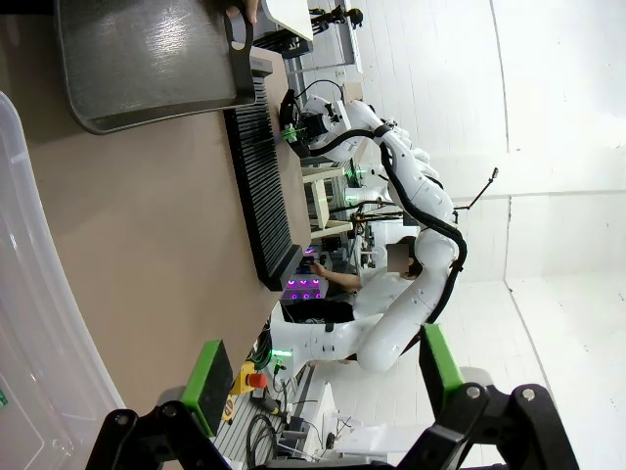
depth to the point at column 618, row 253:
13.0 feet
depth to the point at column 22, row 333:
0.7 feet
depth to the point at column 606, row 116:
10.8 feet
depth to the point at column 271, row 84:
2.8 feet
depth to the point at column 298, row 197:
3.4 feet
